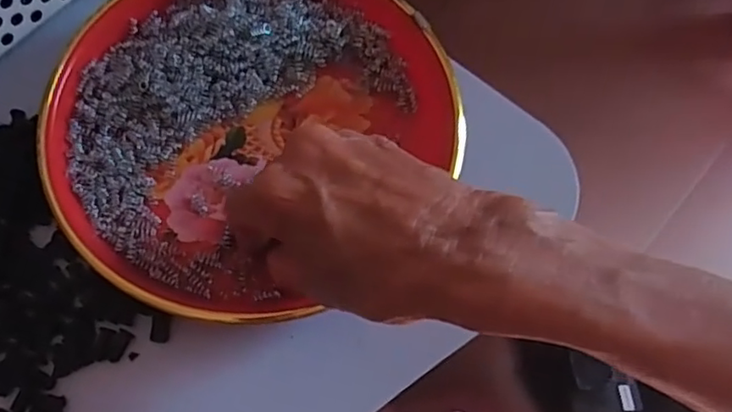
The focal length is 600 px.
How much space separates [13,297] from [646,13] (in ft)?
5.691

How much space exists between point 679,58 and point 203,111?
1.615m

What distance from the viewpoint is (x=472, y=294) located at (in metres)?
0.208

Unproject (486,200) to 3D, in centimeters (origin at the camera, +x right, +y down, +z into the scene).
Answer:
(4.3, -0.2, 22.9)

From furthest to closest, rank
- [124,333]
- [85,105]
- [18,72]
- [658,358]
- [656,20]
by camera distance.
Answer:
[656,20]
[18,72]
[85,105]
[124,333]
[658,358]

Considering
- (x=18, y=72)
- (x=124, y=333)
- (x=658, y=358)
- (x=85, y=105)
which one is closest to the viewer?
(x=658, y=358)

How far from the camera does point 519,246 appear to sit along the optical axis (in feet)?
0.705

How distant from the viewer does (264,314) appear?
0.298 metres

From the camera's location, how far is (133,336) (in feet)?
0.943

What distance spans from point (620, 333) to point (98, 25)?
0.985 ft

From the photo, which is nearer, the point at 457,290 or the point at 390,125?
the point at 457,290

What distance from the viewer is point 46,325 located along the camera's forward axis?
0.930ft

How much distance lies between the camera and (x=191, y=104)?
1.075 ft

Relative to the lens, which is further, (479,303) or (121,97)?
(121,97)

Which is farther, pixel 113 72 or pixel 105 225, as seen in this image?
pixel 113 72

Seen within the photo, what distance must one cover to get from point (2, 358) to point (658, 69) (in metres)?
1.755

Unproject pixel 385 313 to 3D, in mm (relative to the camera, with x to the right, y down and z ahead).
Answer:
(6, 40, 223)

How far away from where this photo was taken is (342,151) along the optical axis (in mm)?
238

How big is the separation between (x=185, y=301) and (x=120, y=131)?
0.104m

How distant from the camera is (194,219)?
31.3 cm

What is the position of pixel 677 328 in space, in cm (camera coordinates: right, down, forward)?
(9.6, 3.9, 20.4)

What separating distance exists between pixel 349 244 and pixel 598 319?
3.32 inches

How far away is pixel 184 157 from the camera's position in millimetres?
326
